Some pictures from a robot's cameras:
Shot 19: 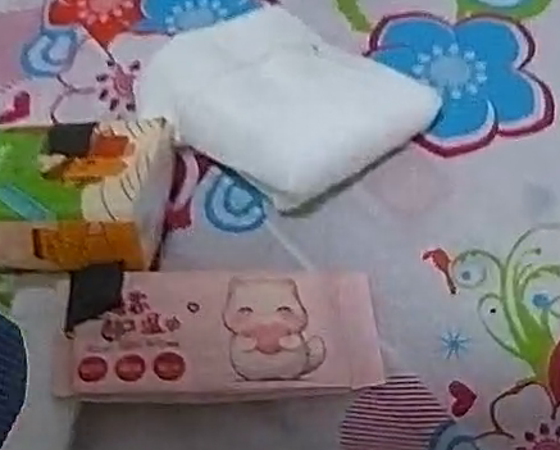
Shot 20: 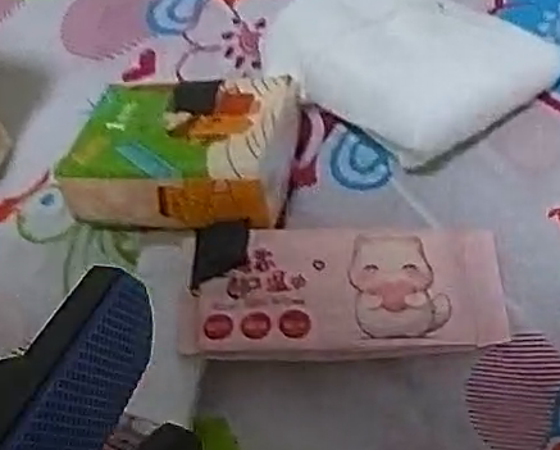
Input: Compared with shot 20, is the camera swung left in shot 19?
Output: no
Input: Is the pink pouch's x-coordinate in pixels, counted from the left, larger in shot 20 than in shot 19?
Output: yes
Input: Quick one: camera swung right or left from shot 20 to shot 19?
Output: right
